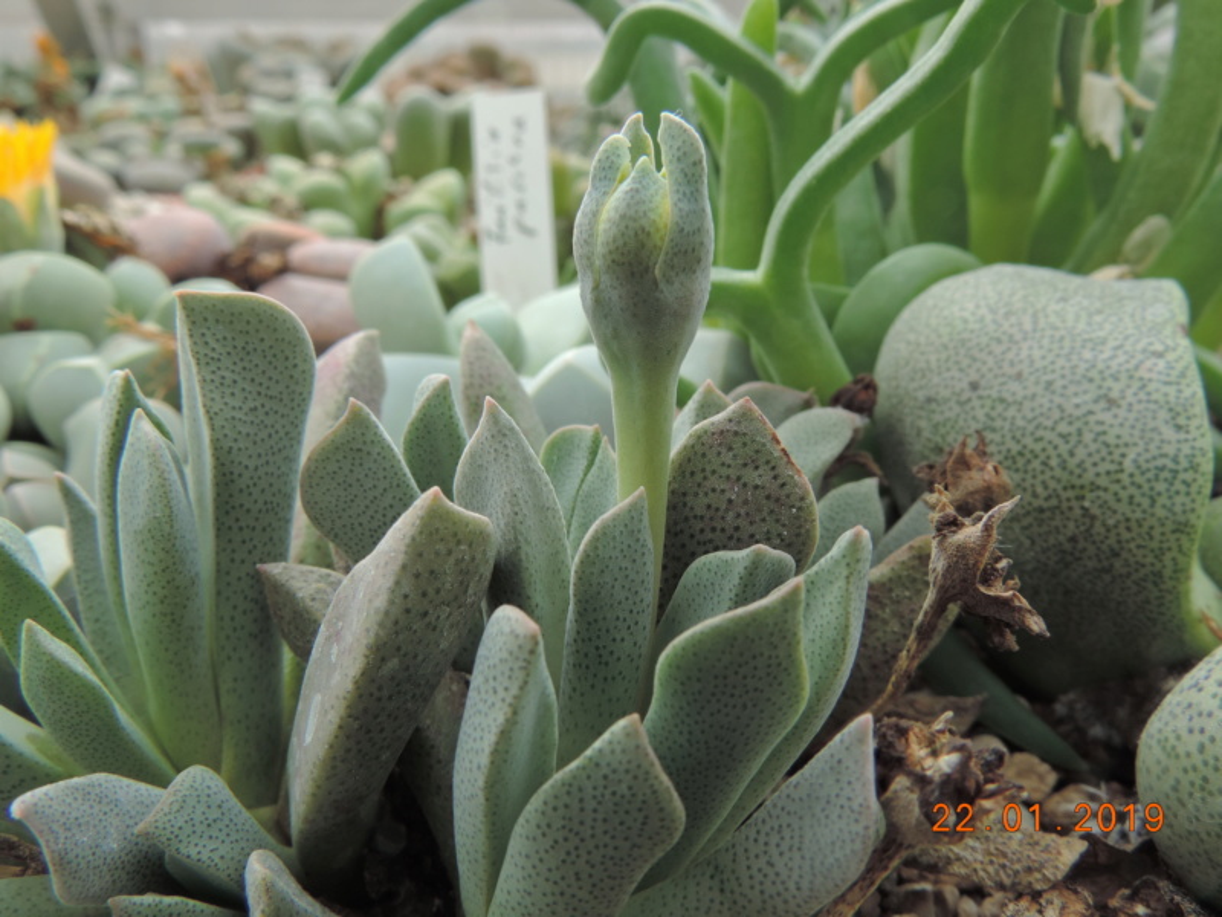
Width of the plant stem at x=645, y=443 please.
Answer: 0.4 cm
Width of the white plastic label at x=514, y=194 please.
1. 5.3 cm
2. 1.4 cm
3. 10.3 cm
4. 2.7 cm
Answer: 2
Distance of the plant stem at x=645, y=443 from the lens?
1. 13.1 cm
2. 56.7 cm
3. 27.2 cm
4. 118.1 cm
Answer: 1
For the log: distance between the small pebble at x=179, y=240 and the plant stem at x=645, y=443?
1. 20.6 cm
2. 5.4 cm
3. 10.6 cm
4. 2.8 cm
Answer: 1
